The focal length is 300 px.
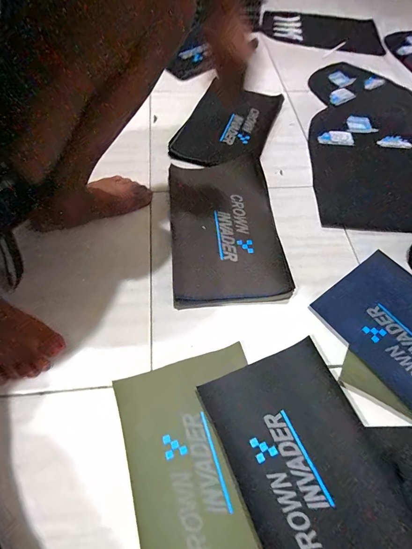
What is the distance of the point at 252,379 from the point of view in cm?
45.9

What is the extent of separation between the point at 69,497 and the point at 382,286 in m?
0.588

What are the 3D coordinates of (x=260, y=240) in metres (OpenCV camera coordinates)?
(0.104, -0.066, 0.578)

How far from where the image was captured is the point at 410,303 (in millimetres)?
539

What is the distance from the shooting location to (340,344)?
0.497 m

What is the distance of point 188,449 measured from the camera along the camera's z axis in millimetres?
411

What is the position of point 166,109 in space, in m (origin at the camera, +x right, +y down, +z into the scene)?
(-0.120, -0.500, 0.913)

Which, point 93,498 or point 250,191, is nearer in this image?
point 93,498

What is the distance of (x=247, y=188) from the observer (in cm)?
66.9

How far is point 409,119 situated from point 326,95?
27.6 centimetres

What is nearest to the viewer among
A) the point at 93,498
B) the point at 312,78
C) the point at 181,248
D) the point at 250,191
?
the point at 93,498

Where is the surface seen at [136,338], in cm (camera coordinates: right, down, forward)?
(-11.2, 10.3, 48.2)

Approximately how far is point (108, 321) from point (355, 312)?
1.394 ft

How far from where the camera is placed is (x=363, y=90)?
3.323ft

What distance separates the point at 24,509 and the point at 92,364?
18.1 centimetres

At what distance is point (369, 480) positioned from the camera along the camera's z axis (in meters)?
0.398

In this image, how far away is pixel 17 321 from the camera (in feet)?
1.485

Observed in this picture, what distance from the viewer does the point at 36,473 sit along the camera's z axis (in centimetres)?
38.9

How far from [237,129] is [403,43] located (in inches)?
38.60

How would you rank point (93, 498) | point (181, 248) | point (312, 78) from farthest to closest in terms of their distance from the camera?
point (312, 78) > point (181, 248) > point (93, 498)

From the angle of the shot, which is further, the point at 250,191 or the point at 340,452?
the point at 250,191

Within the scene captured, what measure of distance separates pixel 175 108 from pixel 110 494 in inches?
36.85

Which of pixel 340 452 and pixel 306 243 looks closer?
pixel 340 452
